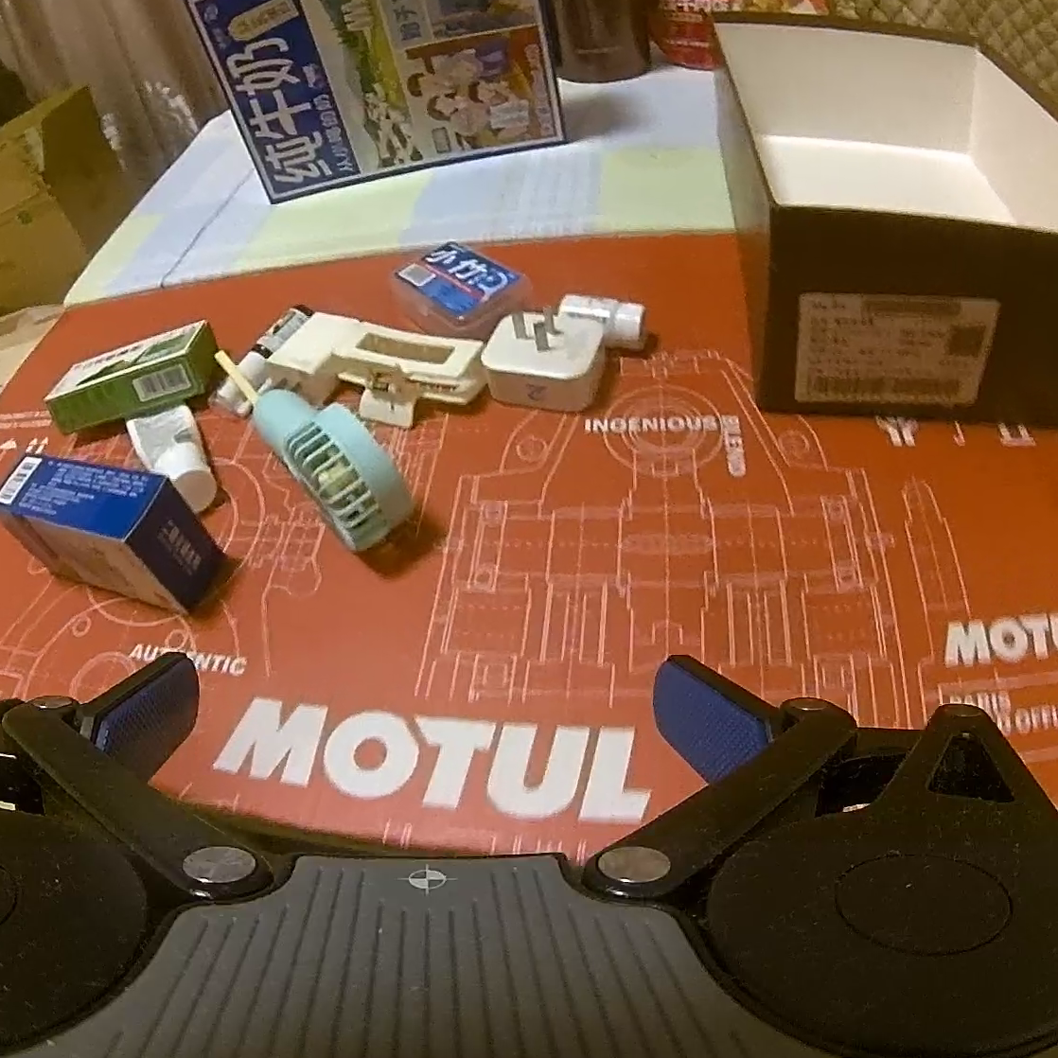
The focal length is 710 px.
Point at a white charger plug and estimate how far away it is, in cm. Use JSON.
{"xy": [547, 377], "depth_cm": 34.5}
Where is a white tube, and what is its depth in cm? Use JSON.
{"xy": [178, 452], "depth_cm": 37.4}
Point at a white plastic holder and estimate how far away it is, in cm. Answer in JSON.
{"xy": [377, 358], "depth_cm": 38.2}
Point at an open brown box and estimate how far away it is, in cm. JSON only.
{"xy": [949, 367], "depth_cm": 26.5}
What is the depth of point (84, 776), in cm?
6.9
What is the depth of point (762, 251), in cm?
28.5
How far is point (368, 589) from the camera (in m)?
0.319
